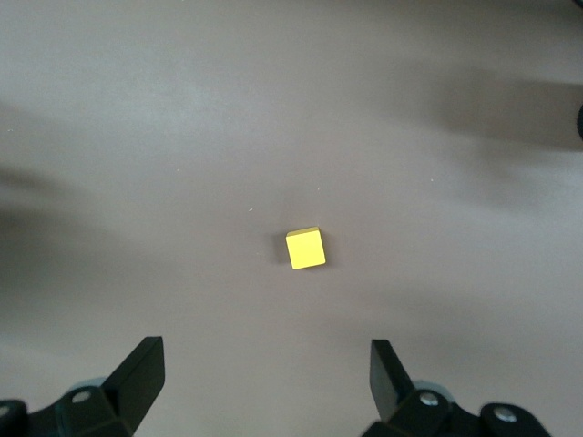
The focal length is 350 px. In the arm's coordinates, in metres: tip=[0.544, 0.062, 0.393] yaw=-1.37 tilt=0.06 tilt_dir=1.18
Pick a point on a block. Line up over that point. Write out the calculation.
Block: at (305, 248)
Spot straight below the gripper: (296, 241)
Offset right in the picture: about 0.012 m
Offset up in the picture: about -0.011 m
Picture right, in the arm's axes = (cos(yaw), sin(yaw)) = (cos(-1.37), sin(-1.37)) = (0.199, -0.980)
Picture up, in the arm's axes = (-sin(yaw), cos(yaw)) = (0.980, 0.199)
Move = offset right * picture right + offset up * picture up = 0.012 * (0.199, -0.980) + (-0.011) * (0.980, 0.199) = (-0.008, -0.014) m
Target = tip + move = (0.544, 0.062) + (-0.008, -0.014) = (0.536, 0.048) m
Length of the move = sqrt((-0.008)^2 + (-0.014)^2) = 0.016 m
Already lined up (within 0.02 m)? 0.016 < 0.02, so yes
